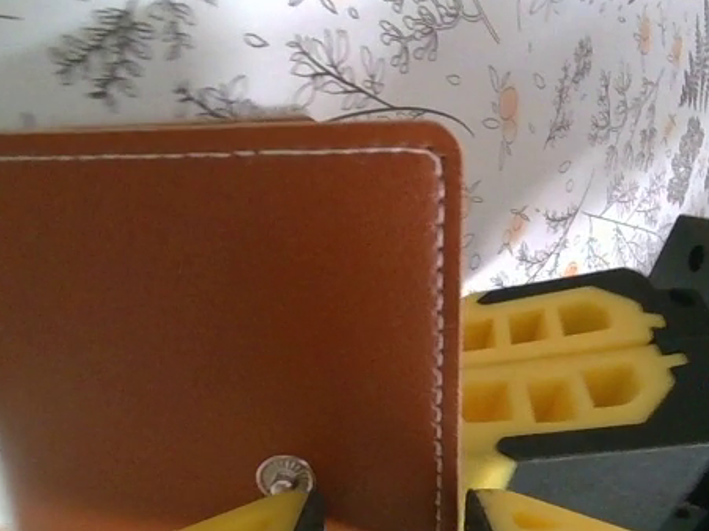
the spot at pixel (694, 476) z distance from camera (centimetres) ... 10
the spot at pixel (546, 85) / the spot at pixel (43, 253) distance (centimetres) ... 20
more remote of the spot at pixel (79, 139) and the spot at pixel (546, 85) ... spot at pixel (546, 85)
